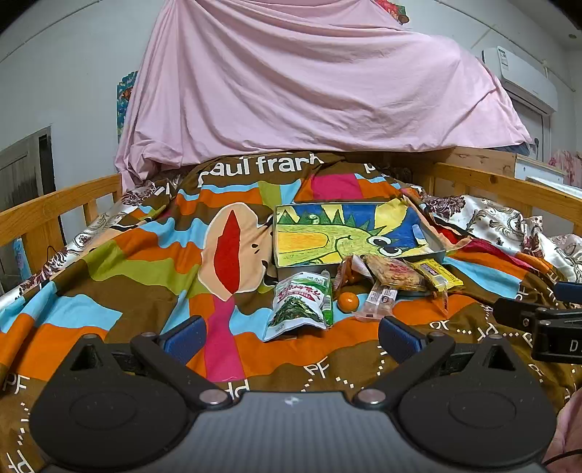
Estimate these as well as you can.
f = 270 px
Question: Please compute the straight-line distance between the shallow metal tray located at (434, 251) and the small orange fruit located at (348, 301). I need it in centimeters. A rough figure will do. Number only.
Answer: 27

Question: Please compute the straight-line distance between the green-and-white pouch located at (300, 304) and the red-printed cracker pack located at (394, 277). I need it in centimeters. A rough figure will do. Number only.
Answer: 15

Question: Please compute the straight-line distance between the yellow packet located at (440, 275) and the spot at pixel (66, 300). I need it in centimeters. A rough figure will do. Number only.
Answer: 54

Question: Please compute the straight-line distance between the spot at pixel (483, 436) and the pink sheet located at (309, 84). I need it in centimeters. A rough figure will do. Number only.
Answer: 95

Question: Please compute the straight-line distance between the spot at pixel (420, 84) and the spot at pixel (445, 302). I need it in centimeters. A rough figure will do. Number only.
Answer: 74

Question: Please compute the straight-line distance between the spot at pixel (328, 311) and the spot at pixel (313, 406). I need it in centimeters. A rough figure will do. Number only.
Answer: 32

